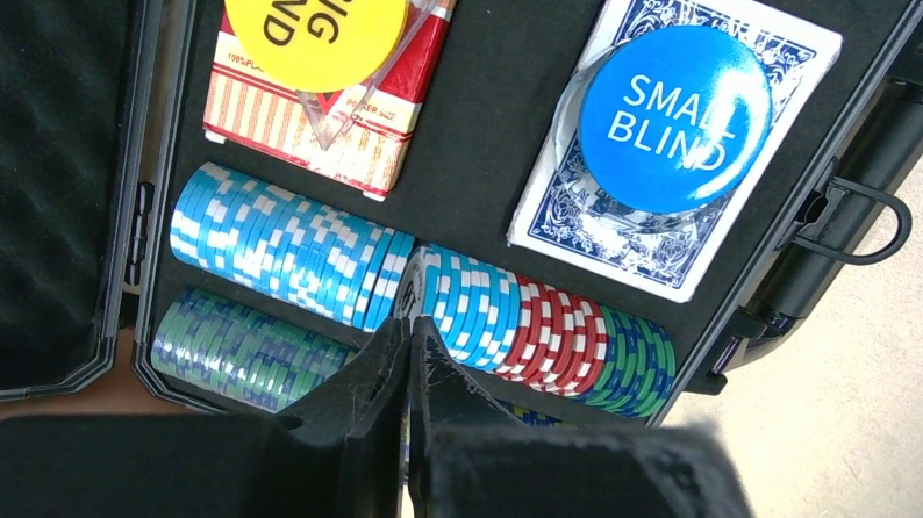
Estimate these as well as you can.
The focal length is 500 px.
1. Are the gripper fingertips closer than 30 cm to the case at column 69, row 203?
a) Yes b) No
a)
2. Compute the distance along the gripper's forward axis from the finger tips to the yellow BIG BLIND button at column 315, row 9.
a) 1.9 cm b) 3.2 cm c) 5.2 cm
c)
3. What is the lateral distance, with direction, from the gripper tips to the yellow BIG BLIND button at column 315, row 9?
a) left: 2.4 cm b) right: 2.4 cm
a)
